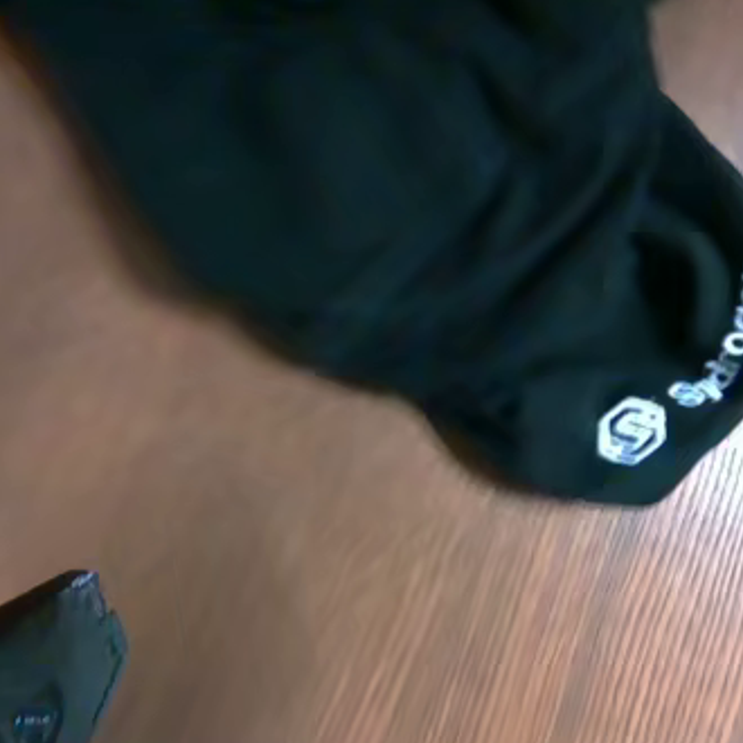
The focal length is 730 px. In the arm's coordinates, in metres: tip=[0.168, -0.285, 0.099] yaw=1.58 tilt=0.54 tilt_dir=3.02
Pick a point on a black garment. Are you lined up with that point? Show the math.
Black garment: pixel (406, 156)
Spot straight below the gripper: (421, 512)
Gap right in the picture ≈ -0.006 m
Gap up in the picture ≈ 0.100 m
Picture right, in the arm's axes = (cos(yaw), sin(yaw)) = (cos(1.58), sin(1.58)) = (-0.009, 1.000)
Picture up, in the arm's axes = (-sin(yaw), cos(yaw)) = (-1.000, -0.009)
Move = gap right × picture right + gap up × picture up = -0.006 × (-0.009, 1.000) + 0.100 × (-1.000, -0.009) = (-0.100, -0.007) m
New position = tip + move = (0.168, -0.285) + (-0.100, -0.007) = (0.068, -0.292) m
Length of the move = √((-0.100)² + (-0.007)²) = 0.100 m
Lined up (within 0.02 m)? 0.100 ≥ 0.02, so no
